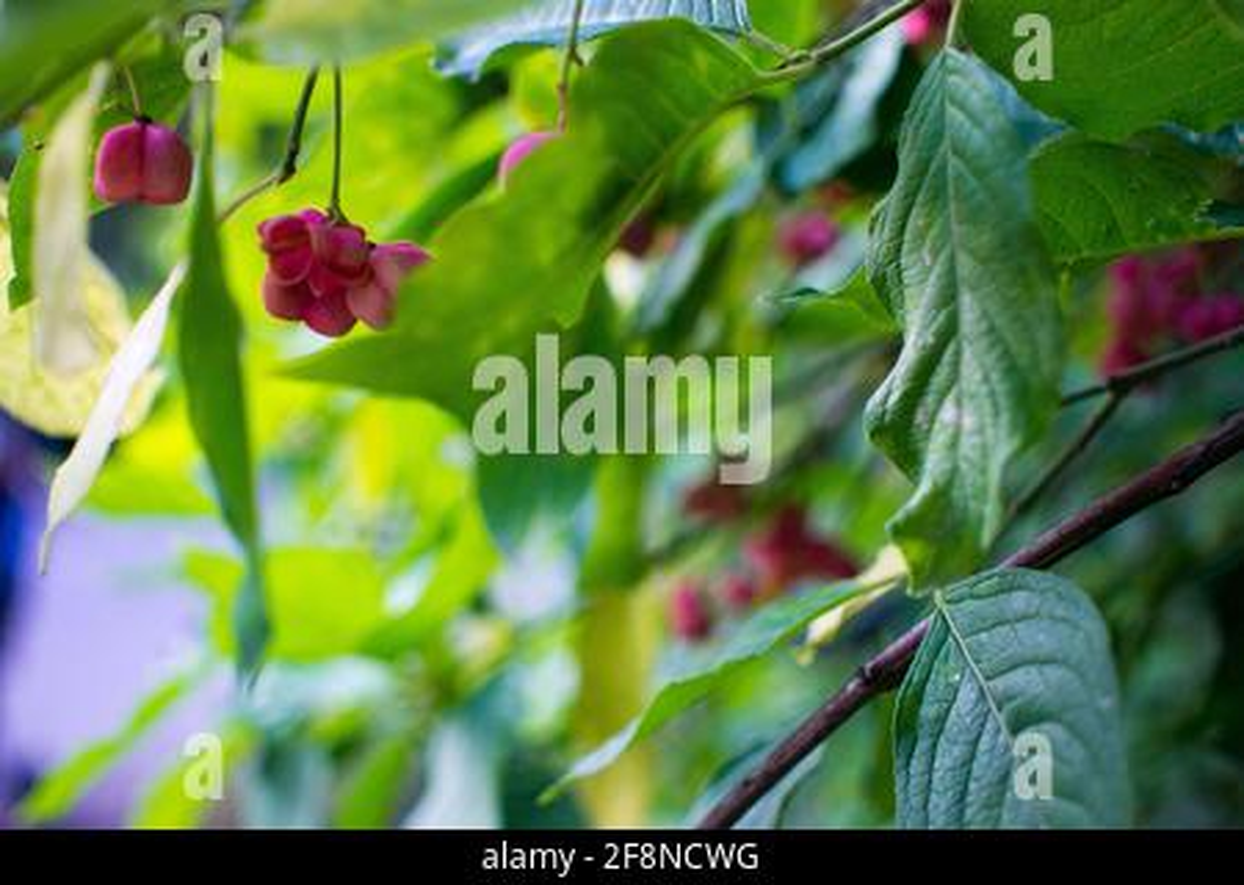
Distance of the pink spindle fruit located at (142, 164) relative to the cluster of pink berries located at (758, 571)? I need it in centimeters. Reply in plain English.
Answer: Measured in 3D, the distance from the cluster of pink berries located at (758, 571) to the pink spindle fruit located at (142, 164) is 31.9 centimeters.
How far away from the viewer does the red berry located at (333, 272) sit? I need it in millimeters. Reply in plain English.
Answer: The camera sees the red berry located at (333, 272) at a depth of 342 millimeters.
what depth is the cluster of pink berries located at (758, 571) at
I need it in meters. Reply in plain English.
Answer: The cluster of pink berries located at (758, 571) sits 0.636 meters from the camera.
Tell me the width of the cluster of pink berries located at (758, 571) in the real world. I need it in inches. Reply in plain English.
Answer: The cluster of pink berries located at (758, 571) has a width of 1.1 inches.
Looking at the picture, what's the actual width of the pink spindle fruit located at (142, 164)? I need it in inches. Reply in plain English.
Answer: To fit around the pink spindle fruit located at (142, 164), the fingers should spread 0.5 inches.
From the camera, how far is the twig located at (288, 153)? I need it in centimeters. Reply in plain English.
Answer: Relative to the camera, the twig located at (288, 153) sits at a depth of 34.8 centimeters.
